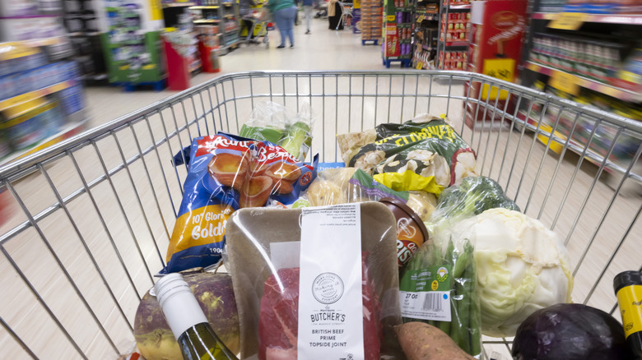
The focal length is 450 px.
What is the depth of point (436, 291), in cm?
51.9
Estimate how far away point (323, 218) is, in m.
0.48
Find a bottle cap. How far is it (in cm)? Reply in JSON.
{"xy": [178, 303], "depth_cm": 40.5}
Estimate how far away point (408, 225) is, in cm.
58.4
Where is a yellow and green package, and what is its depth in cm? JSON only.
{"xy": [411, 150], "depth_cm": 87.0}
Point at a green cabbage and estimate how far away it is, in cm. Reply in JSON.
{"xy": [513, 267], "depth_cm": 55.9}
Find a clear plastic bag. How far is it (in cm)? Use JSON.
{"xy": [444, 293], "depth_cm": 51.5}
